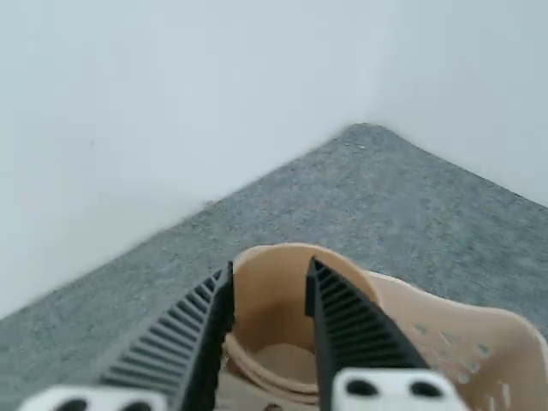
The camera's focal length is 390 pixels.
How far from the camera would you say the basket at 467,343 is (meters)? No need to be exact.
0.20 m.
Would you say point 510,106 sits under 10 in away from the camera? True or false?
False.
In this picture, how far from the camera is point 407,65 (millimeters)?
546 mm.
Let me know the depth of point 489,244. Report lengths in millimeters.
435 mm.
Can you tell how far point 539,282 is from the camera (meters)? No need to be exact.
0.39 m.
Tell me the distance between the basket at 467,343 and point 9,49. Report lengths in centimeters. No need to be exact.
34 cm.
